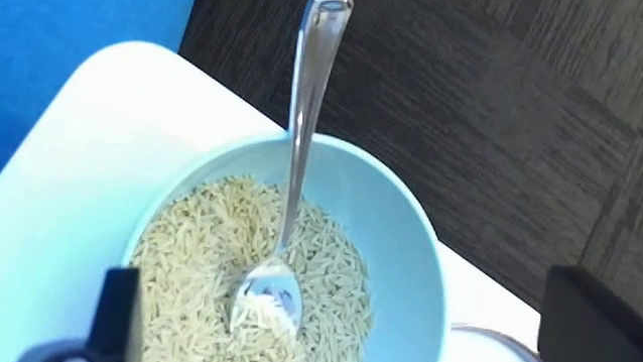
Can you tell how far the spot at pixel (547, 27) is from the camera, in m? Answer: I'd estimate 1.299 meters.
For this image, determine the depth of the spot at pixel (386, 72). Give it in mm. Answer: Somewhere near 1167 millimeters.
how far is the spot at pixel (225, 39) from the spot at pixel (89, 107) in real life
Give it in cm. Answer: About 73.4 centimeters apart.
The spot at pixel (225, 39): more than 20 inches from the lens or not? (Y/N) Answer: Y
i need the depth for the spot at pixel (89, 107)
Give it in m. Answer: Depth: 0.338 meters.
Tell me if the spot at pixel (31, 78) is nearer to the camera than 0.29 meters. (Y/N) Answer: N
